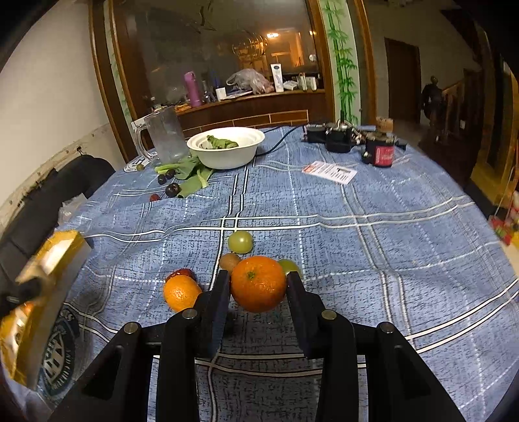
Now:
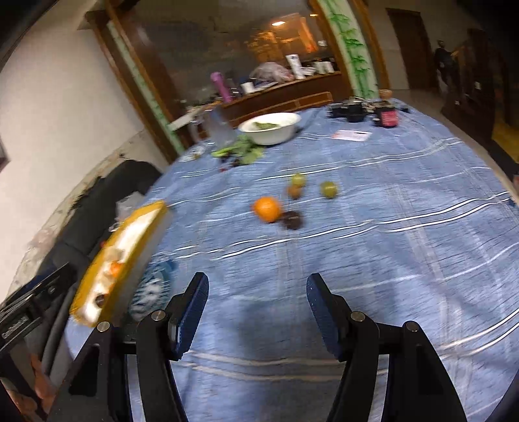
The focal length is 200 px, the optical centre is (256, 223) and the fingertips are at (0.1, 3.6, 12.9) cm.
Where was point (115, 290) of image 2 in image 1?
[30, 336]
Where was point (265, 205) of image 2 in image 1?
[176, 290]
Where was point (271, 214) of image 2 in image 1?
[181, 305]
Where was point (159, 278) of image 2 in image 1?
[60, 345]
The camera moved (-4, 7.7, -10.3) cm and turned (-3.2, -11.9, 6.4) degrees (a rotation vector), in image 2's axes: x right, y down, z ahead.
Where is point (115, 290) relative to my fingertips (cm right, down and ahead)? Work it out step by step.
Match in image 1: (30, 336)
Lens distortion: too large to triangulate
Depth ≈ 23.9 cm
Right of the camera ≈ -21.7 cm
Down from the camera ≈ 10.3 cm
Offset = (right, down, depth) - fingertips = (-21.7, 10.3, 23.9) - (0.1, 3.6, 12.9) = (-21.8, 6.7, 11.0) cm
Between the fingers? no
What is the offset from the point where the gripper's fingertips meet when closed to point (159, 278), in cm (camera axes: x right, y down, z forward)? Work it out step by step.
Match in image 1: (60, 345)
Lens distortion: too large to triangulate
Depth ≈ 26.8 cm
Right of the camera ≈ -14.6 cm
Down from the camera ≈ 8.3 cm
Offset = (right, down, depth) - fingertips = (-14.6, 8.3, 26.8) - (0.1, 3.6, 12.9) = (-14.7, 4.7, 13.9) cm
Between the fingers? no
